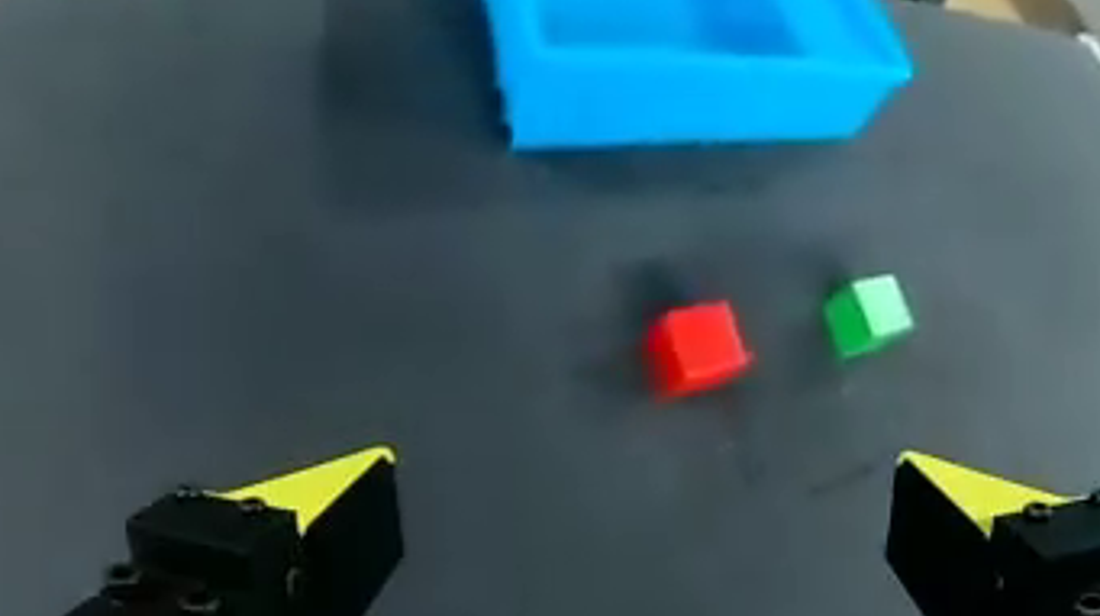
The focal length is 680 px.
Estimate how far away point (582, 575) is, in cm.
23.6
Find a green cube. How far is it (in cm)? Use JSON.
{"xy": [869, 311], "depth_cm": 31.8}
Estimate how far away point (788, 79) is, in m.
0.34
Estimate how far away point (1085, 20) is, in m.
2.67
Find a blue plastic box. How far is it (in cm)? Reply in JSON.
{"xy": [662, 4], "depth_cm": 42.8}
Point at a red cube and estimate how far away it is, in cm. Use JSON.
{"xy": [698, 356], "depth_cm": 27.5}
